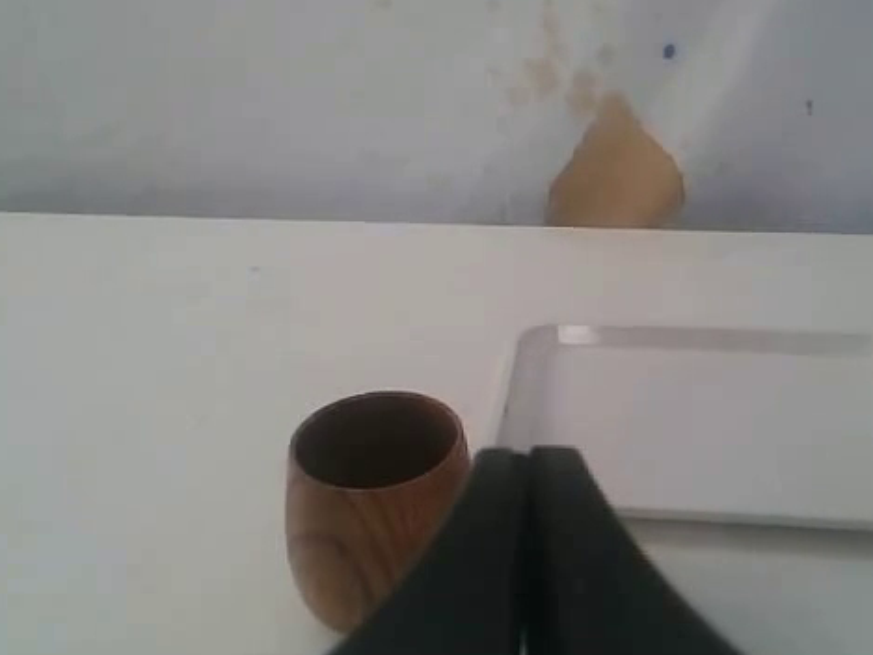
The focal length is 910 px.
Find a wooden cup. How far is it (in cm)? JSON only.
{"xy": [375, 494], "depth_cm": 31.6}
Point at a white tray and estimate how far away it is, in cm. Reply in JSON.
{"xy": [747, 427], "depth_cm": 48.4}
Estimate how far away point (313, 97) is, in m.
0.751
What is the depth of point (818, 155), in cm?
73.5
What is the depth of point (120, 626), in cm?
36.5
